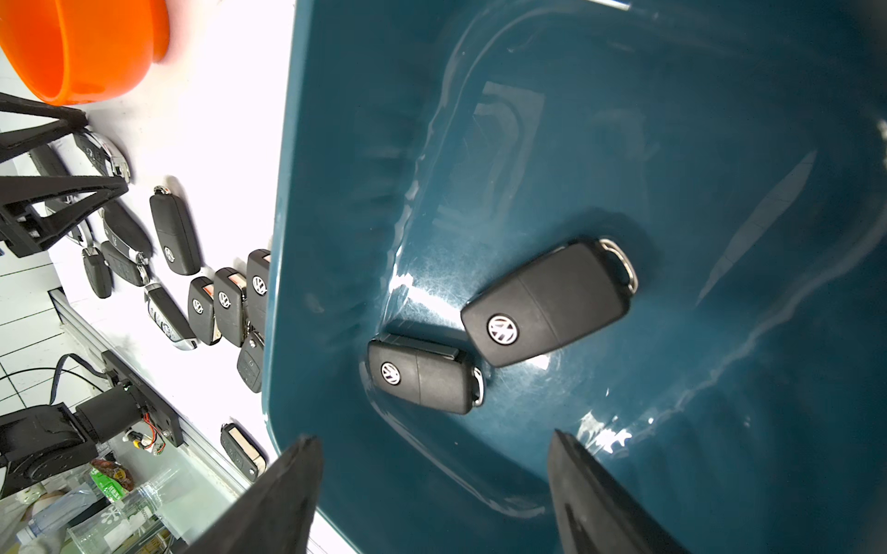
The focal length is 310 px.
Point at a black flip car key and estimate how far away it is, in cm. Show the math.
Pixel: (561, 297)
Edge pixels: (471, 340), (630, 263)
Size in pixels = √((630 − 471)² + (340 − 263)²) = 177 px
True size ≈ 6.9 cm
Distance = focal length × true size ÷ size in pixels = 310 × 6.9 ÷ 177 = 12.1 cm
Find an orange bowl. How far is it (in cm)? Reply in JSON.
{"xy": [81, 49], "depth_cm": 15.6}
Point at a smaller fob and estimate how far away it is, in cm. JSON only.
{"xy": [260, 256], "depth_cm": 21.1}
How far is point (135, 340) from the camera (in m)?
0.433
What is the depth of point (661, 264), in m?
0.112
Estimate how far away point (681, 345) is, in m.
0.117
